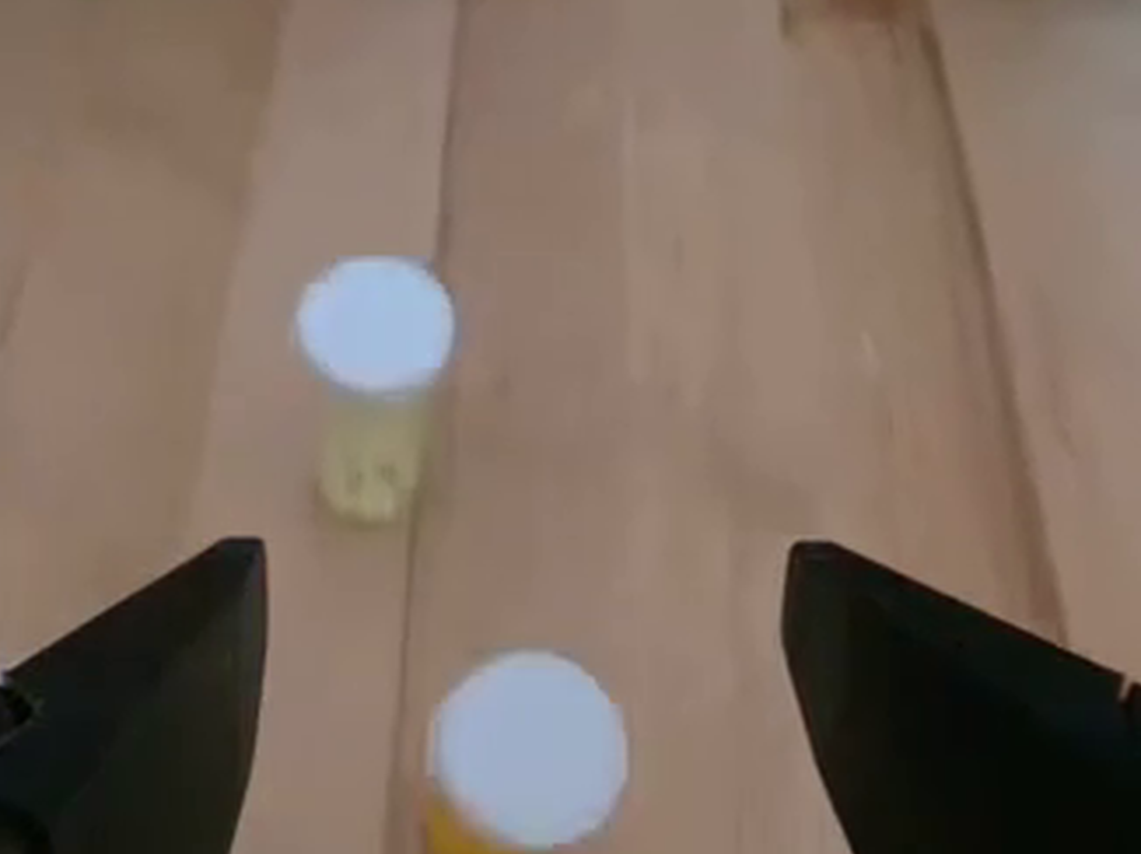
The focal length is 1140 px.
1. To grasp the white cap @ (530, 733), what opening width is needed (millimetres)? Answer in JSON.
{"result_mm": 26}
2. Range to the white cap @ (530, 733) (millimetres)? Answer in JSON.
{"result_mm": 157}
